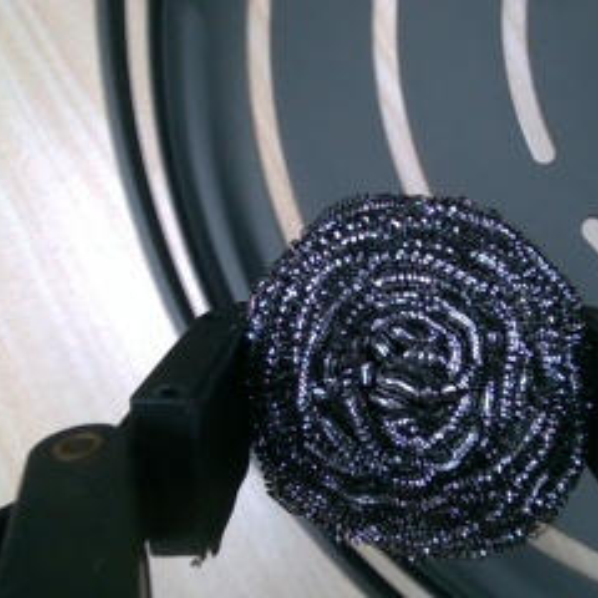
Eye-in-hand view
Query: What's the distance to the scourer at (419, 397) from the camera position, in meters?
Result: 0.08 meters
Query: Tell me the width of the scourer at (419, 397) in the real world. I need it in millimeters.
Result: 52 millimeters
